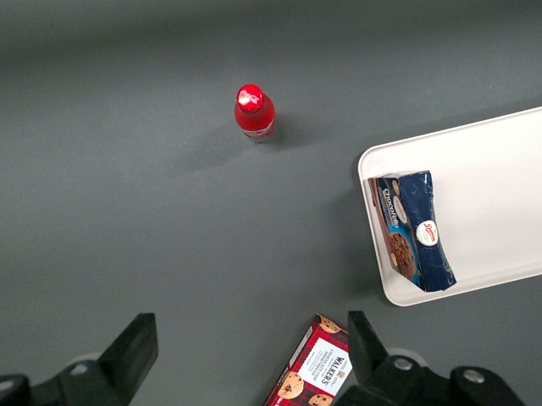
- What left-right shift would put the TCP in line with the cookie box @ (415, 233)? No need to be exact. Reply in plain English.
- The side offset from the fingertips to the cookie box @ (415, 233) works out to 20cm right.
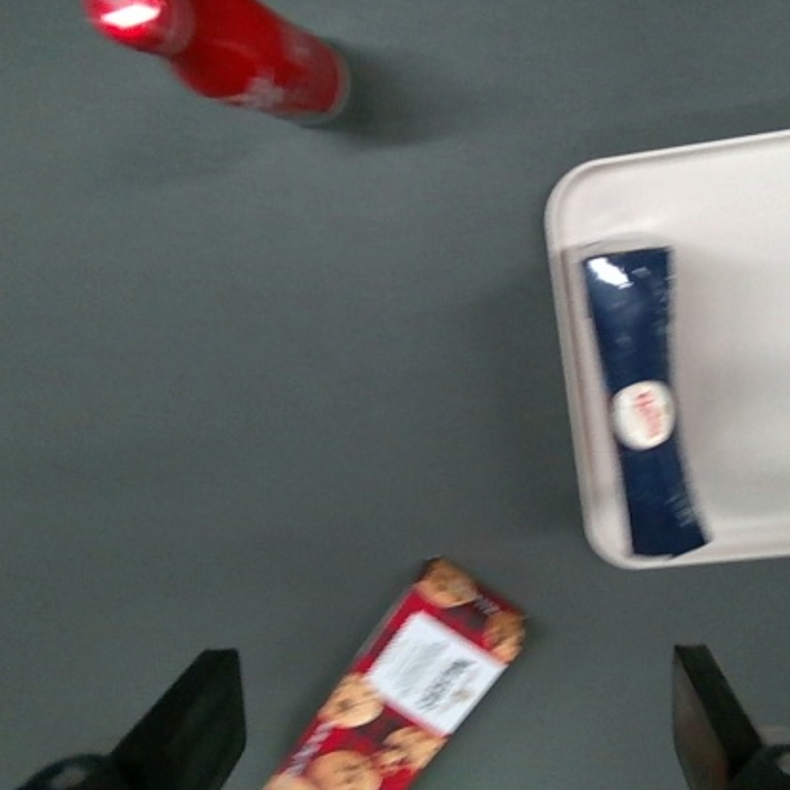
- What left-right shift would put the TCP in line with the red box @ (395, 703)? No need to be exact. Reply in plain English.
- The side offset from the fingertips to the red box @ (395, 703) works out to 6cm left.
